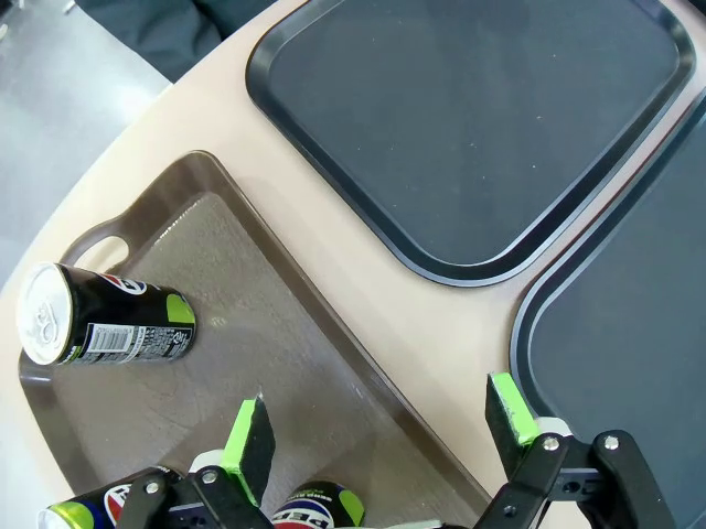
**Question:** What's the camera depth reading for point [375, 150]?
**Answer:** 261 mm.

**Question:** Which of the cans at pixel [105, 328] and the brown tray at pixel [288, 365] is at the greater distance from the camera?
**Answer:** The brown tray.

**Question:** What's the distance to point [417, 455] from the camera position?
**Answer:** 229 mm.

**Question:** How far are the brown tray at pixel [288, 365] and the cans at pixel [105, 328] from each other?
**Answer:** 117 mm.

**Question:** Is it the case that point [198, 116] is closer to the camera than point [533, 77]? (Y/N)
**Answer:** N.

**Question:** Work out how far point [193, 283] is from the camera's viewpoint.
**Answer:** 269 mm.

